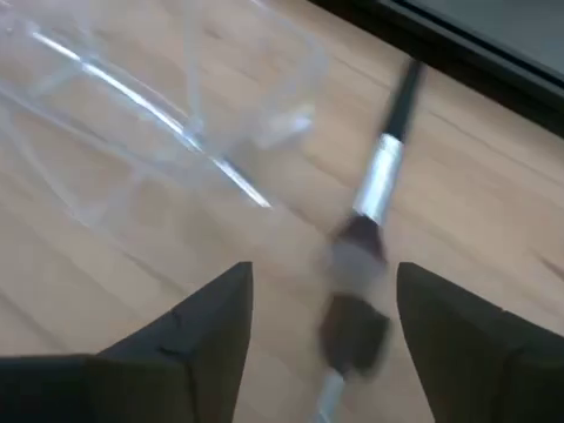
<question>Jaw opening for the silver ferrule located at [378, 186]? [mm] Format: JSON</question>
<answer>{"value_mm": 15}</answer>
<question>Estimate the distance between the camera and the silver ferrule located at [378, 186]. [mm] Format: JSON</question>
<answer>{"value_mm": 178}</answer>
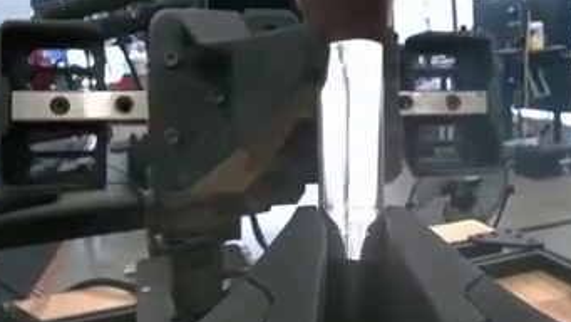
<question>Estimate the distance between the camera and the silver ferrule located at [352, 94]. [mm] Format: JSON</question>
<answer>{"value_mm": 99}</answer>
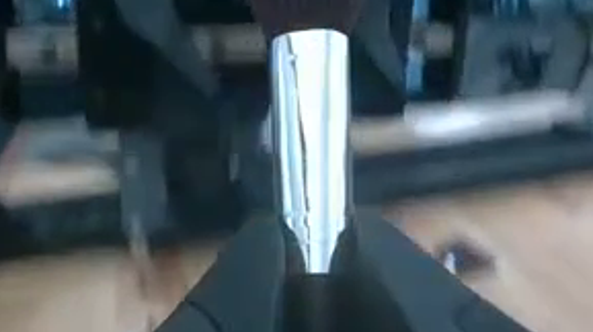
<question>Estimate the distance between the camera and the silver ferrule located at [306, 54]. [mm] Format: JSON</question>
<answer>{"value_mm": 106}</answer>
